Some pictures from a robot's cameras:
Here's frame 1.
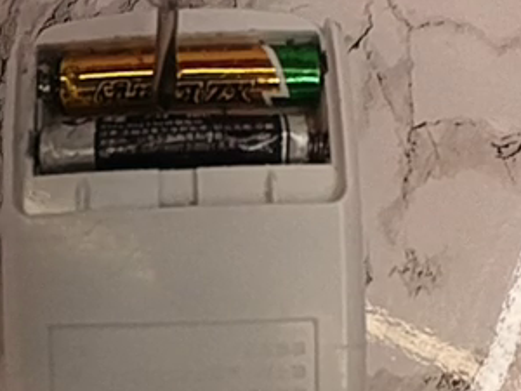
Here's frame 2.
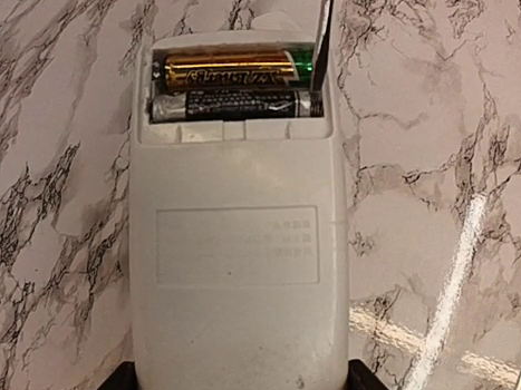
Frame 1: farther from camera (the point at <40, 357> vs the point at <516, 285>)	the point at <516, 285>
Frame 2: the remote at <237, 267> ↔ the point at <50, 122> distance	29.6 centimetres
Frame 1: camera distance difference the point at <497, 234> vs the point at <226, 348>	12.7 centimetres
